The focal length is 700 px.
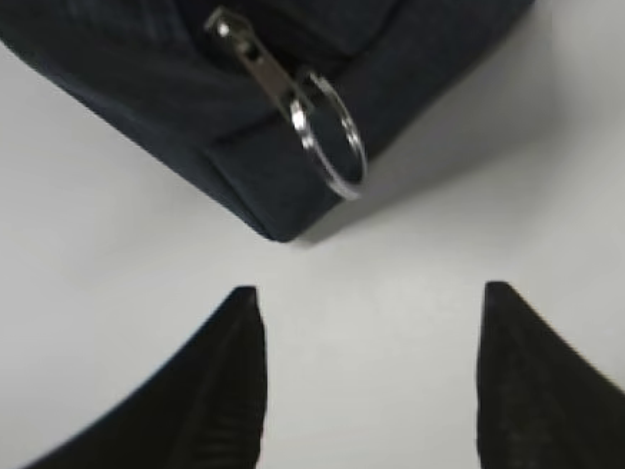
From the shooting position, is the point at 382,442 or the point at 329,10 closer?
the point at 329,10

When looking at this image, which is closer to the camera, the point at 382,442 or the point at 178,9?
the point at 178,9

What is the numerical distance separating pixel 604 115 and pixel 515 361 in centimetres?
16.5

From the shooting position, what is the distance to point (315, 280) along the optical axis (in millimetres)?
269

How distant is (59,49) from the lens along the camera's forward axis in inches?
5.13

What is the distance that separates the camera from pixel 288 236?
0.862 ft

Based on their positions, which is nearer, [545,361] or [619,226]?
[545,361]

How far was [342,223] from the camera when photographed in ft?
0.878

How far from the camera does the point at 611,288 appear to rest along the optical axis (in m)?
0.220

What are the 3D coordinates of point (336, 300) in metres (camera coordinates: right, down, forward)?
(0.009, 0.025, 0.263)

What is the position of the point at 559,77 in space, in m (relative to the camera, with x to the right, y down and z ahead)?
(0.086, -0.055, 0.237)

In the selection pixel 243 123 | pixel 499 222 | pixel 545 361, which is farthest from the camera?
pixel 499 222

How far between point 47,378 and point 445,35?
0.227 m

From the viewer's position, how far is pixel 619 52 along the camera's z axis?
0.228 metres

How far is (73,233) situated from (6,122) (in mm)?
76

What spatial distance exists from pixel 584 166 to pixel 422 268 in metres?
0.066

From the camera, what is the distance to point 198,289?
29.2cm

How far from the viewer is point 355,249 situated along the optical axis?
0.863 ft

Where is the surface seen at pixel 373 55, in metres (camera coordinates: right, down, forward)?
(0.016, -0.046, 0.176)

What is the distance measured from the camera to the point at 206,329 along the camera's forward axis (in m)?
0.103

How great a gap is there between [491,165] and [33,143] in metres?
0.222

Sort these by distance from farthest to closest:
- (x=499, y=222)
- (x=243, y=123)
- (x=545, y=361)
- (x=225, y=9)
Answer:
(x=499, y=222) > (x=243, y=123) > (x=225, y=9) > (x=545, y=361)

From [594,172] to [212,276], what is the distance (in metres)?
0.153
